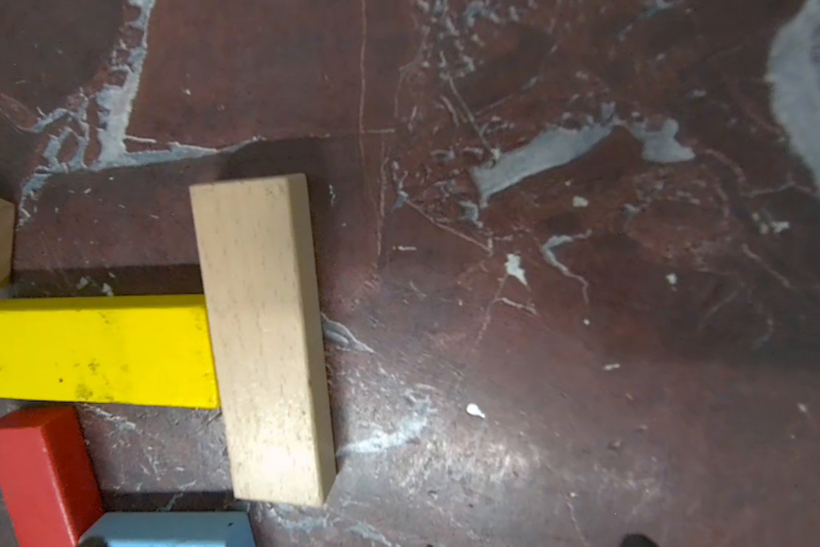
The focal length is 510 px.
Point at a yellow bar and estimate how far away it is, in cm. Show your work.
Location: (124, 349)
Opposite edges: (94, 297), (94, 401)
Size in the image = 401 - 297 = 104 px
Actual size: about 3.2 cm
Distance from the camera = focal length * actual size / size in the image = 510 * 3.2 / 104 = 15.7 cm
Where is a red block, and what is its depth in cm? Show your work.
Location: (34, 441)
Opposite edges: (6, 503), (93, 474)
Size in the image = sqrt((93 - 6)^2 + (503 - 474)^2) = 92 px
Actual size: about 3.2 cm
Distance from the camera = focal length * actual size / size in the image = 510 * 3.2 / 92 = 17.7 cm
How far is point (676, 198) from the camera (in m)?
0.12
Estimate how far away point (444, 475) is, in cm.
15.3
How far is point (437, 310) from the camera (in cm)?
14.3
